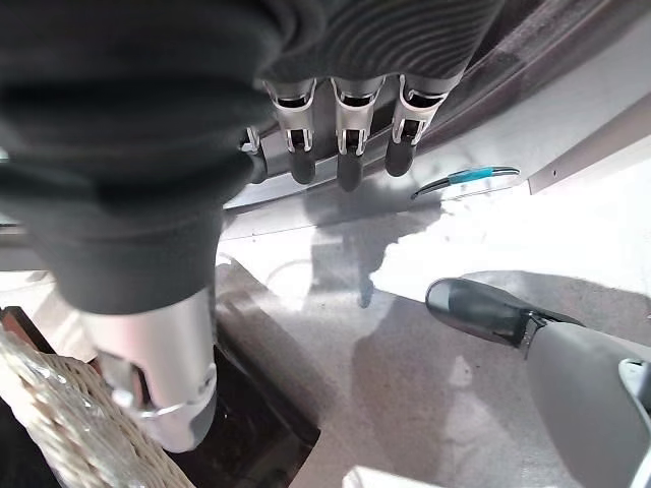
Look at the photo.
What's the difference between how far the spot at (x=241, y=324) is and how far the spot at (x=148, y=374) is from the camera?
22.8 in
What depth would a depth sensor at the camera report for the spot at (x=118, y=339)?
2.8 in
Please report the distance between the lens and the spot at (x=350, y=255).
22.7 in
